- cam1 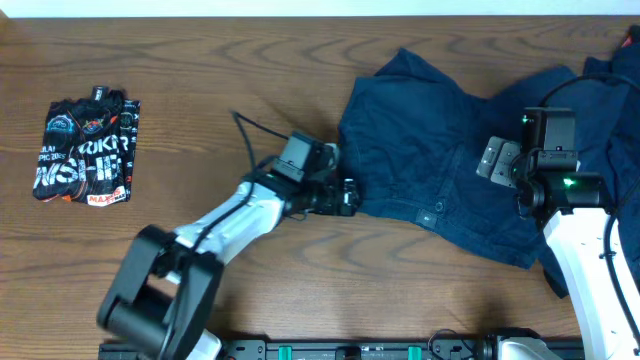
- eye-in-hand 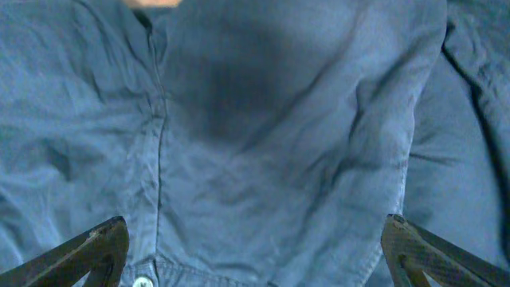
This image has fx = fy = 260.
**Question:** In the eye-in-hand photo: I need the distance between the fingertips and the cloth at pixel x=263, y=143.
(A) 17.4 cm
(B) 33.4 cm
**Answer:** A

